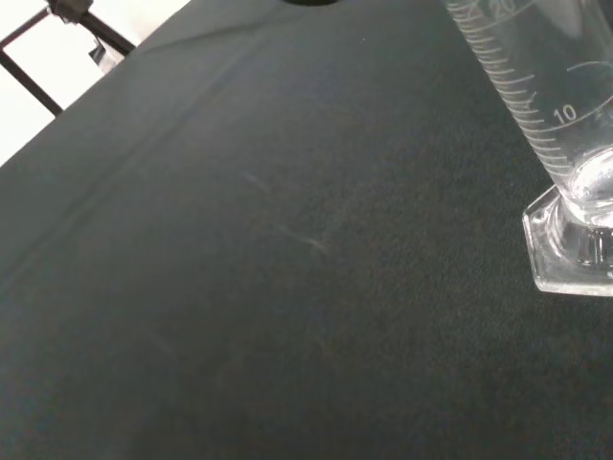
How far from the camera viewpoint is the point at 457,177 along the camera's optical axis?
26.8cm

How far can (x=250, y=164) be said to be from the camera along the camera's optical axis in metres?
0.371

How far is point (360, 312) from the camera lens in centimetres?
23.6

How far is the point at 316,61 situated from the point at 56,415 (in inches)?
11.57

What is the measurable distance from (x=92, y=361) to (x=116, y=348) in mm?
14

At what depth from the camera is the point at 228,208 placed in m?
0.345

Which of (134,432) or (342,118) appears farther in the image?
(342,118)

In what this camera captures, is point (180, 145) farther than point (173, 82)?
No

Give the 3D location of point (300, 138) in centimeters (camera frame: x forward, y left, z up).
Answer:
(36.5, 0.6, 5.8)

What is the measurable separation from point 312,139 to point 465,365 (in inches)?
7.71

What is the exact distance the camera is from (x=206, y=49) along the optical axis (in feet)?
1.921

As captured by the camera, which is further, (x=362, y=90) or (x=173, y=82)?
(x=173, y=82)

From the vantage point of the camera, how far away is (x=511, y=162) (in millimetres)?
259

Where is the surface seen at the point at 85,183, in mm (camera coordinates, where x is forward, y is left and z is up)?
(480, 182, 39)

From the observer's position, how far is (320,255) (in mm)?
274

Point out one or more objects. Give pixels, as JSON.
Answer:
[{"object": "cylinder", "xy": [556, 144]}]

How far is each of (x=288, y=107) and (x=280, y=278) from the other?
16.7 centimetres

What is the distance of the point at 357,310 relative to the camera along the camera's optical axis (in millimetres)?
238
